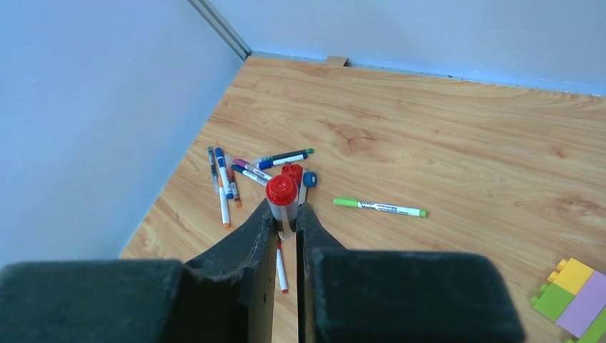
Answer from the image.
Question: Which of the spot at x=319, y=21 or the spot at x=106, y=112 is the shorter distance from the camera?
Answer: The nearer one is the spot at x=319, y=21.

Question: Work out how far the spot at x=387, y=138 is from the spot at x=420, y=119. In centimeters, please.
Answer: Best guess: 5.9 cm.

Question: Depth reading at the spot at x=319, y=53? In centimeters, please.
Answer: It's roughly 67.0 cm from the lens.

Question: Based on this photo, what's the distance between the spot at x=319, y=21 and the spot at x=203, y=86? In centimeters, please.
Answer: Estimated: 39.7 cm.

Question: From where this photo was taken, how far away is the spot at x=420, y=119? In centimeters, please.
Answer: Around 49.4 cm.

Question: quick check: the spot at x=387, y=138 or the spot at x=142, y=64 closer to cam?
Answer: The spot at x=387, y=138, I think.

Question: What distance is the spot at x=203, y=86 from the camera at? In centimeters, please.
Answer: Depth: 82.6 cm.

